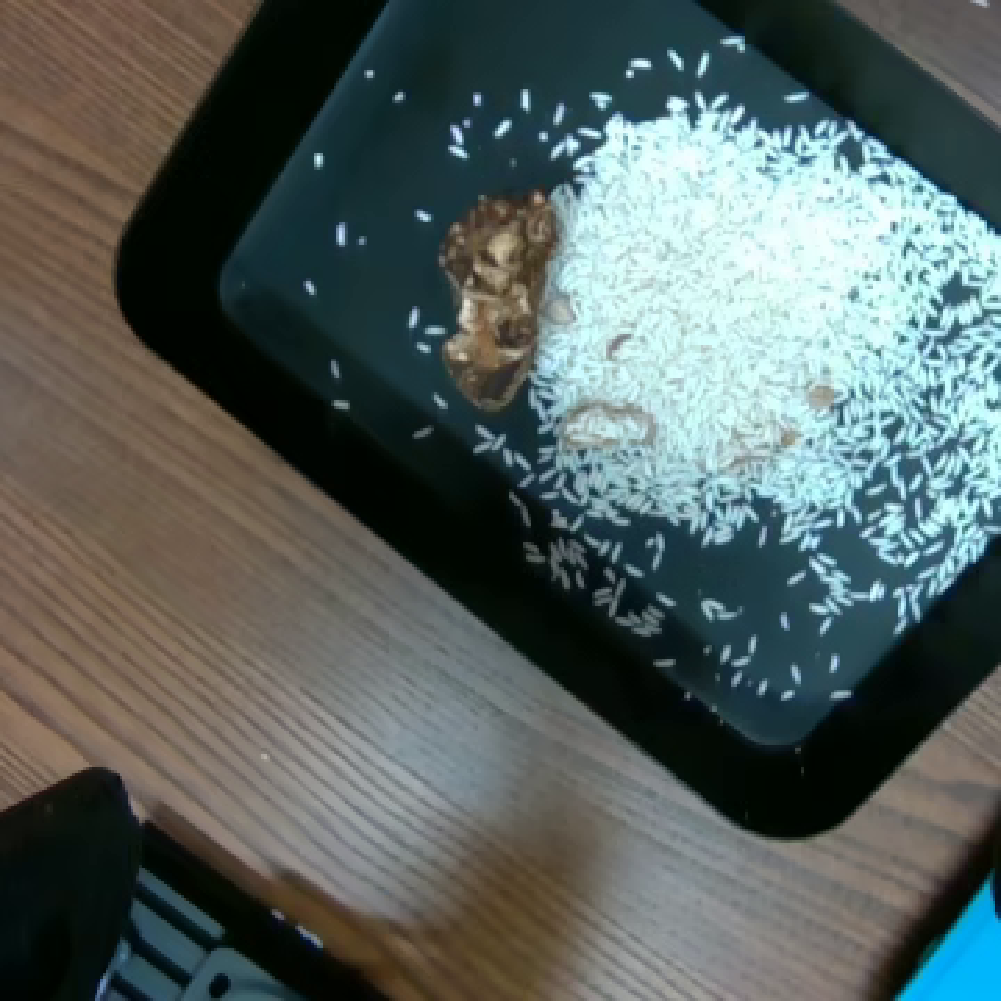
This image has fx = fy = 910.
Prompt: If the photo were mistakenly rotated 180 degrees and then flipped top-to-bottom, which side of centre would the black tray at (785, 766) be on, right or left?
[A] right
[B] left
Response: B

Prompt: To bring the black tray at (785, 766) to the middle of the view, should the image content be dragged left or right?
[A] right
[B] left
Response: B

